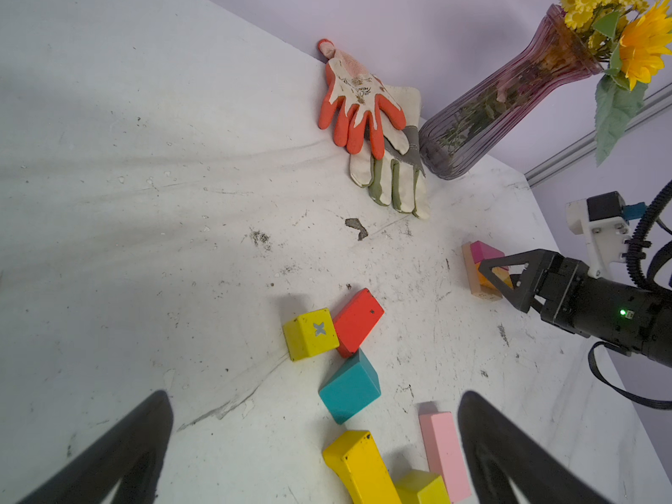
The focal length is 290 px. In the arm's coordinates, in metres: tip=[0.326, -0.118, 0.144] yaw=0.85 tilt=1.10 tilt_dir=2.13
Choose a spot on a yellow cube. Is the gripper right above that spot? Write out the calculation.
Yellow cube: pixel (309, 331)
Where the gripper would land: (220, 427)
Gap right in the image ≈ 0.048 m
Gap up in the image ≈ 0.057 m
Image right, in the arm's axes = (cos(yaw), sin(yaw)) = (cos(0.85), sin(0.85)) = (0.660, 0.751)
Image up, in the arm's axes = (-sin(yaw), cos(yaw)) = (-0.751, 0.660)
Move = gap right × image right + gap up × image up = 0.048 × (0.660, 0.751) + 0.057 × (-0.751, 0.660) = (-0.011, 0.074) m
Target = tip + move = (0.326, -0.118) + (-0.011, 0.074) = (0.315, -0.044) m
Distance to move = √((-0.011)² + 0.074²) = 0.075 m
Lined up (within 0.02 m)? 0.075 ≥ 0.02, so no
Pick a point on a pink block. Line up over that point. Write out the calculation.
Pink block: pixel (442, 446)
Where the gripper would land: (220, 427)
Gap right in the image ≈ 0.192 m
Gap up in the image ≈ -0.014 m
Image right, in the arm's axes = (cos(yaw), sin(yaw)) = (cos(0.85), sin(0.85)) = (0.660, 0.751)
Image up, in the arm's axes = (-sin(yaw), cos(yaw)) = (-0.751, 0.660)
Move = gap right × image right + gap up × image up = 0.192 × (0.660, 0.751) + (-0.014) × (-0.751, 0.660) = (0.137, 0.135) m
Target = tip + move = (0.326, -0.118) + (0.137, 0.135) = (0.463, 0.017) m
Distance to move = √(0.137² + 0.135²) = 0.192 m
Lined up before the move (within 0.02 m)? 0.192 ≥ 0.02, so no
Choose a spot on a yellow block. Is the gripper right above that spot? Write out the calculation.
Yellow block: pixel (352, 457)
Where the gripper would land: (220, 427)
Gap right in the image ≈ 0.084 m
Gap up in the image ≈ -0.017 m
Image right, in the arm's axes = (cos(yaw), sin(yaw)) = (cos(0.85), sin(0.85)) = (0.660, 0.751)
Image up, in the arm's axes = (-sin(yaw), cos(yaw)) = (-0.751, 0.660)
Move = gap right × image right + gap up × image up = 0.084 × (0.660, 0.751) + (-0.017) × (-0.751, 0.660) = (0.068, 0.052) m
Target = tip + move = (0.326, -0.118) + (0.068, 0.052) = (0.394, -0.066) m
Distance to move = √(0.068² + 0.052²) = 0.086 m
Lined up (within 0.02 m)? 0.086 ≥ 0.02, so no
